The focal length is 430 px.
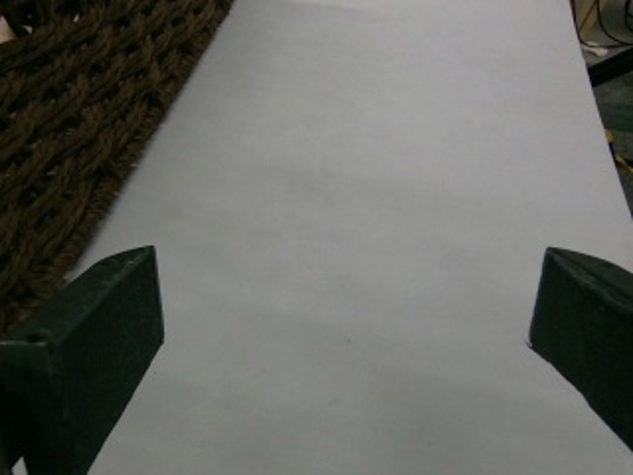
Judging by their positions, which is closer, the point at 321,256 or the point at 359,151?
the point at 321,256

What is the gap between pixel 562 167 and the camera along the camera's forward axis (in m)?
0.191

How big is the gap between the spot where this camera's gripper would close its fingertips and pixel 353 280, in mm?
42

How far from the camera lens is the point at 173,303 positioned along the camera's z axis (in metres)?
0.144

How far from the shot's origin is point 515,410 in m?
0.130

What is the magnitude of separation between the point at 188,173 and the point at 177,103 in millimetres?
46

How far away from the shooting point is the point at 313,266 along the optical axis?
6.13 inches

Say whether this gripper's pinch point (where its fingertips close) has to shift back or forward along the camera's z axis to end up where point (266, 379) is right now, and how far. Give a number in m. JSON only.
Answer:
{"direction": "forward", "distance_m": 0.019}

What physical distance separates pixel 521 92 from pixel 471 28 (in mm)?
61

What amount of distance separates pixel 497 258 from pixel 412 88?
0.337ft

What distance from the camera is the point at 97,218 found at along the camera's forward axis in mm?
155

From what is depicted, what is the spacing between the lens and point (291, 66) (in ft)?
0.736

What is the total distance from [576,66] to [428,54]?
81mm

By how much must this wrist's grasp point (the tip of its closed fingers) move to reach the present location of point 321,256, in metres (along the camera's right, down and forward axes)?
(-0.005, 0.000, 0.046)

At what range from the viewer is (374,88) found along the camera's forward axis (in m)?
0.217

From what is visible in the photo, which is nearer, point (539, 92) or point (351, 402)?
point (351, 402)

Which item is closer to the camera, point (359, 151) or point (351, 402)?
point (351, 402)

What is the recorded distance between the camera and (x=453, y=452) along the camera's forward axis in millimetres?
123

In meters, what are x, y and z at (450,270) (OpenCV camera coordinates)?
(0.049, 0.012, 0.158)

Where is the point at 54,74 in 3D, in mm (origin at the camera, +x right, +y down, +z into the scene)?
(-77, -48, 124)

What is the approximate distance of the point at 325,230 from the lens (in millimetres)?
165

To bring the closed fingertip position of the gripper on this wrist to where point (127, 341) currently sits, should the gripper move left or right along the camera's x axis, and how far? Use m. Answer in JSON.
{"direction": "left", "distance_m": 0.040}

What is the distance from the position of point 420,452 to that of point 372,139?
0.420 feet

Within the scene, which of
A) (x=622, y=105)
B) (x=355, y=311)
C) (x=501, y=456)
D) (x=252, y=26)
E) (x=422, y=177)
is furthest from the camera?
(x=622, y=105)

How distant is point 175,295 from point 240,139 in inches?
3.12

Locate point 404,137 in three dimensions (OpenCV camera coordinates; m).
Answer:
(0.040, -0.046, 0.197)

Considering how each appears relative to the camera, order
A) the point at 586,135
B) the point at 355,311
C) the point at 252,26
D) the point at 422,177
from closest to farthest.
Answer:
the point at 355,311 < the point at 422,177 < the point at 586,135 < the point at 252,26
